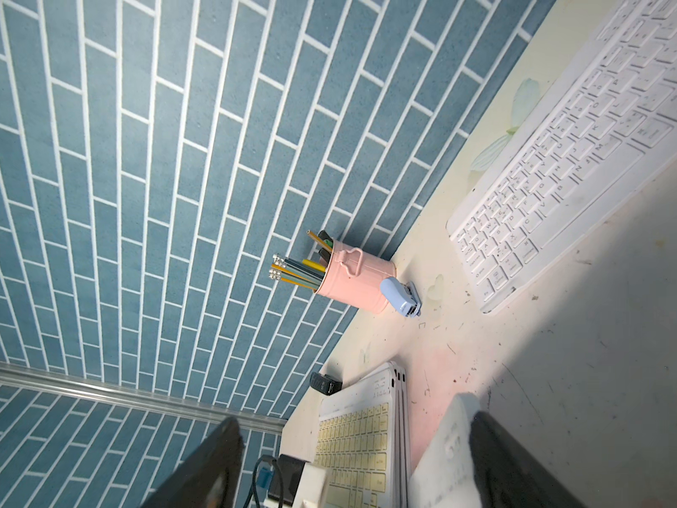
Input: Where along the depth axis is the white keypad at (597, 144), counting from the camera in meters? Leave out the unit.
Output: 0.216
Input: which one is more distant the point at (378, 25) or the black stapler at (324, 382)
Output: black stapler at (324, 382)
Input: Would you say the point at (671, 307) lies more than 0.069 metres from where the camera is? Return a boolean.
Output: True
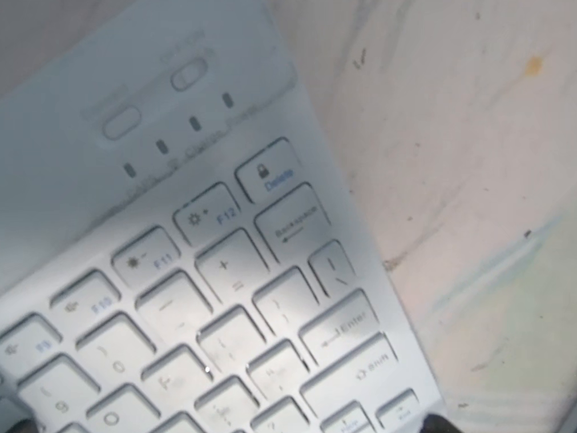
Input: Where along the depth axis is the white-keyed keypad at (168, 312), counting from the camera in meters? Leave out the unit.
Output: 0.092
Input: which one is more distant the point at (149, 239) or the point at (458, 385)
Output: point at (458, 385)
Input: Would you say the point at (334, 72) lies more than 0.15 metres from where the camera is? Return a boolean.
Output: False
